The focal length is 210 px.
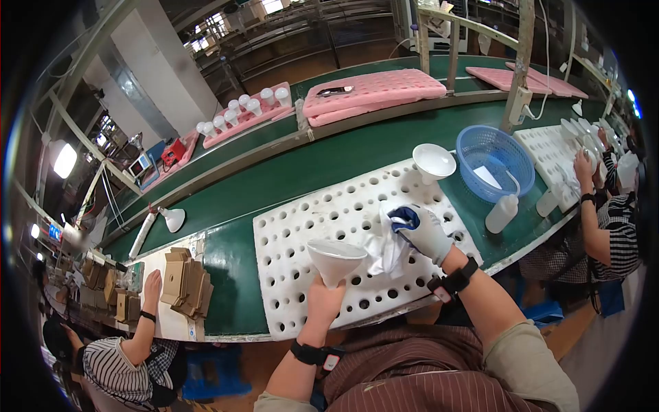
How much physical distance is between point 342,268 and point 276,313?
0.23 m

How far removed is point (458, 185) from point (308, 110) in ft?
1.86

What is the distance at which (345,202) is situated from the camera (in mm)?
575

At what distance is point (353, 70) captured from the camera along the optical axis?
107.2cm

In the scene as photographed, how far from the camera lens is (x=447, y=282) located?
1.088ft

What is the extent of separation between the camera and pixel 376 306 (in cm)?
42.6

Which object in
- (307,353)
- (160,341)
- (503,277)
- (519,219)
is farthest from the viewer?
(503,277)

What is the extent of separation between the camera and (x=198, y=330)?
50.7cm

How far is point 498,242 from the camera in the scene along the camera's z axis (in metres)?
0.44

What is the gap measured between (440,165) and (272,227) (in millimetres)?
483

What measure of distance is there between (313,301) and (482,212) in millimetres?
515

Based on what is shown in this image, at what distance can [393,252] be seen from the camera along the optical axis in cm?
40.5

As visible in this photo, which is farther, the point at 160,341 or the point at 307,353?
the point at 160,341

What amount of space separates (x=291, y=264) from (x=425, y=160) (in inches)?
16.72

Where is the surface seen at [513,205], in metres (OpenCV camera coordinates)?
(0.441, -0.016, 0.367)

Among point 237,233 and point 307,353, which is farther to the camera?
point 237,233

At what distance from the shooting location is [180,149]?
96.5cm

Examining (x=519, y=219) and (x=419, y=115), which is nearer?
(x=519, y=219)

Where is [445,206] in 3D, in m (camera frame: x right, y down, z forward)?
(0.306, -0.015, 0.502)

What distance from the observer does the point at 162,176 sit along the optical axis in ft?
3.25

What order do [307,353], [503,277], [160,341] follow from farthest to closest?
[503,277] > [160,341] > [307,353]

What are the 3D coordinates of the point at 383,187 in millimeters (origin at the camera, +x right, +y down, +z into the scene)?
(146, -68, 573)

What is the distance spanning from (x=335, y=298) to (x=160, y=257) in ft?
2.75
